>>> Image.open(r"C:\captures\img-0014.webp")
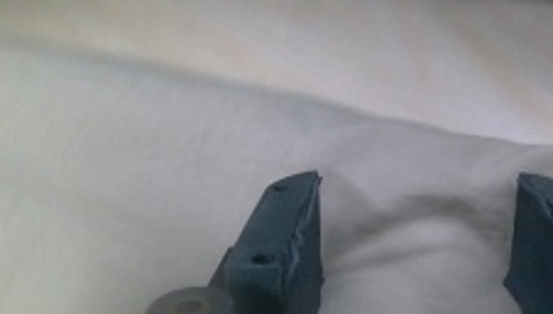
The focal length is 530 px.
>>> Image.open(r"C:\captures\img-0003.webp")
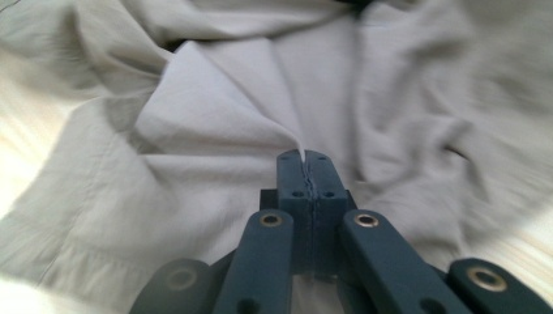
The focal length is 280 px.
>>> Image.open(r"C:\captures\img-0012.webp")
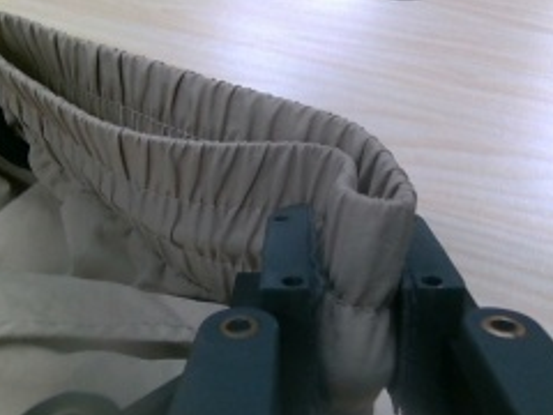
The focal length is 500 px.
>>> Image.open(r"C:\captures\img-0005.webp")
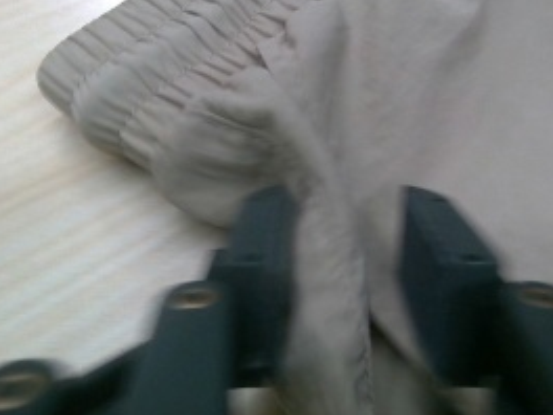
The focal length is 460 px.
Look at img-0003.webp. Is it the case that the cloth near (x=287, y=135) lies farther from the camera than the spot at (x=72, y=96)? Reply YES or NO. NO
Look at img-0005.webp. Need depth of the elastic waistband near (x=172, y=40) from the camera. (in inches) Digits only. 5.1
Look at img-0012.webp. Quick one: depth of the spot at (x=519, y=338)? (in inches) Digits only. 2.6
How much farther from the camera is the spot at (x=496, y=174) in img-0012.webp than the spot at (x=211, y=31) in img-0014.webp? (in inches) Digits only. 2.1
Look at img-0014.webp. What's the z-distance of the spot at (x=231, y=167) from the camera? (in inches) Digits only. 5.6
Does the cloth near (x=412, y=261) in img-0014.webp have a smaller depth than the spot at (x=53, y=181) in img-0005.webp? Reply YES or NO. YES
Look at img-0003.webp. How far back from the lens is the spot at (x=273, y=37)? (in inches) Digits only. 7.1
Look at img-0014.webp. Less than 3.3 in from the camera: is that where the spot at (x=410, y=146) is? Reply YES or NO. NO
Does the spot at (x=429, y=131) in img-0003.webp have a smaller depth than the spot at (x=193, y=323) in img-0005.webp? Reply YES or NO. NO
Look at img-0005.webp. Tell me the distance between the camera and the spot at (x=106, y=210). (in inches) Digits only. 4.8
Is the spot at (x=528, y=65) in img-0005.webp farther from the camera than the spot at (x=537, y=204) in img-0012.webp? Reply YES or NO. NO
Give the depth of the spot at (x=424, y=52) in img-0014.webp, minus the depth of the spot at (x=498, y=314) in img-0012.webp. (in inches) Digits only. 3.0
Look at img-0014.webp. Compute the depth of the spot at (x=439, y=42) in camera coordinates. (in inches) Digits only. 5.8
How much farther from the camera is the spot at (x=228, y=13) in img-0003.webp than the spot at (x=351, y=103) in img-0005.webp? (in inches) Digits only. 2.2
